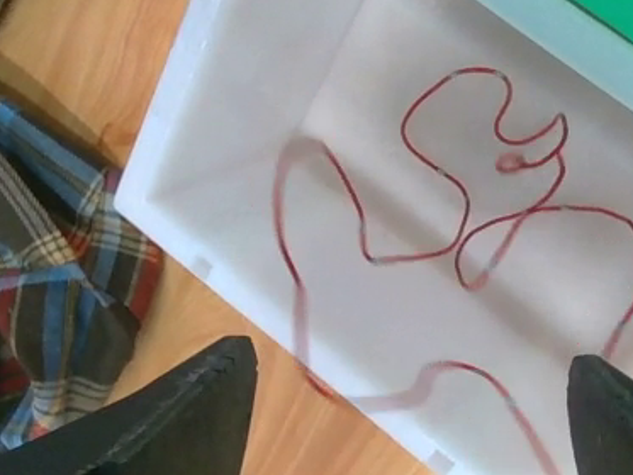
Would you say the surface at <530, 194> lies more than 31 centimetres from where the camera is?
no
